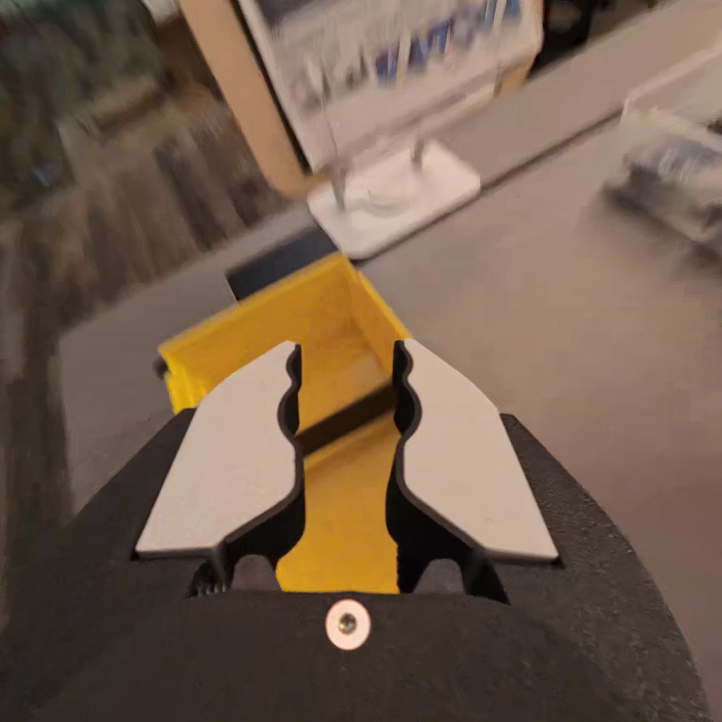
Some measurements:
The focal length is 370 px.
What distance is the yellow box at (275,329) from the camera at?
40.4 cm
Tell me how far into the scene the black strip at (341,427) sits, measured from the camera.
35.8 cm
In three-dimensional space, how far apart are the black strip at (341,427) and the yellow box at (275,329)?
13.4 cm
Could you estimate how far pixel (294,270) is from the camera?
52.2 cm
